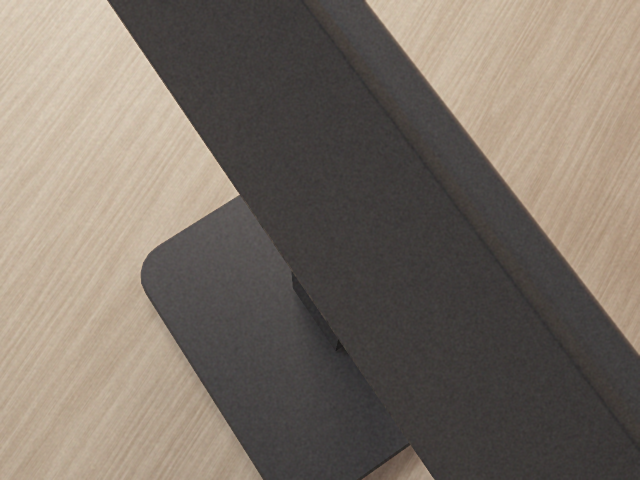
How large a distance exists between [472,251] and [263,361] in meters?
0.436

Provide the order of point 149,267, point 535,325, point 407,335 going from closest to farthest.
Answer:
point 535,325 < point 407,335 < point 149,267

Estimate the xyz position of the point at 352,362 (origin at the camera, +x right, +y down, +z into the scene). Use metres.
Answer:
(0.023, 0.087, 0.600)

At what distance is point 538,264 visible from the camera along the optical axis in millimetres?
159

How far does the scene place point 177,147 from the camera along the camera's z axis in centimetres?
65.3

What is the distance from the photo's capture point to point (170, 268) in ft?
2.023

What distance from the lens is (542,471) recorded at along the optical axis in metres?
0.231

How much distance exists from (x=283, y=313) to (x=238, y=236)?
0.067 m

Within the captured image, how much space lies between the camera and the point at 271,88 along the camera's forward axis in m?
0.257

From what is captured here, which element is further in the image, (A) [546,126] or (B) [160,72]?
(A) [546,126]

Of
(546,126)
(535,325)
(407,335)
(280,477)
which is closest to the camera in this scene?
(535,325)

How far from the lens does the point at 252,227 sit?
2.053ft

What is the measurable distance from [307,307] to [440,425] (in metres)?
0.275

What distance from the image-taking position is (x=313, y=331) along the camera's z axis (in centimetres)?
60.5

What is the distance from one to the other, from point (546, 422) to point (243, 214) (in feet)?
1.463

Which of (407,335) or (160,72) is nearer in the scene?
(407,335)

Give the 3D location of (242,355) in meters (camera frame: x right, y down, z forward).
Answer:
(-0.055, 0.082, 0.600)

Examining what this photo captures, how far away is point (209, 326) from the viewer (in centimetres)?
60.5

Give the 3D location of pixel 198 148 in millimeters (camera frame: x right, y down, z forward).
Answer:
(-94, -71, 653)

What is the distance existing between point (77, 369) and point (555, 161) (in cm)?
39.0

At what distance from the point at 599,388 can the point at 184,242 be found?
0.488 m

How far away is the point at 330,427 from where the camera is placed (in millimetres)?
587
